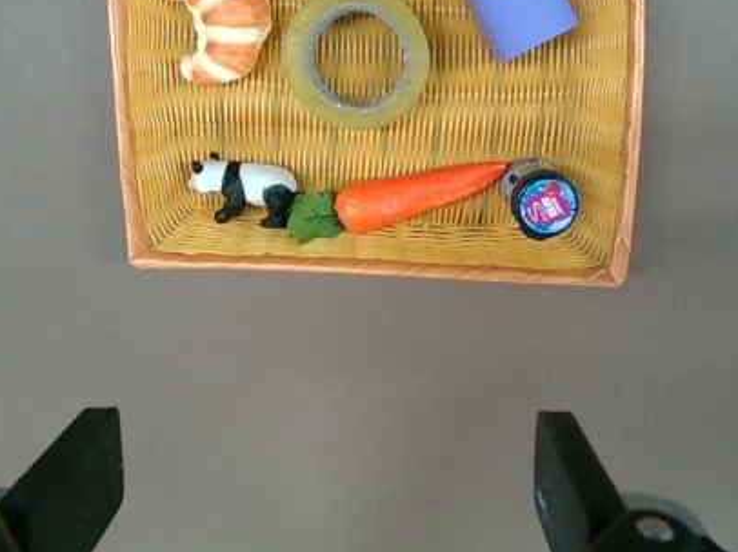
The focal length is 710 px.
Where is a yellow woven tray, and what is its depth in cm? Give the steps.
Pixel: (562, 102)
Opposite edges: (115, 85), (641, 94)
Span in pixels = sqrt((641 - 115)^2 + (94 - 85)^2) = 526 px
Physical span ≈ 39.8 cm
Distance = focal length * physical span / span in pixels = 710 * 39.8 / 526 = 53.7 cm
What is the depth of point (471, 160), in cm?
59.4
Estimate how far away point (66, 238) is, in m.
0.623
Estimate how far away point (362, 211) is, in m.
0.574
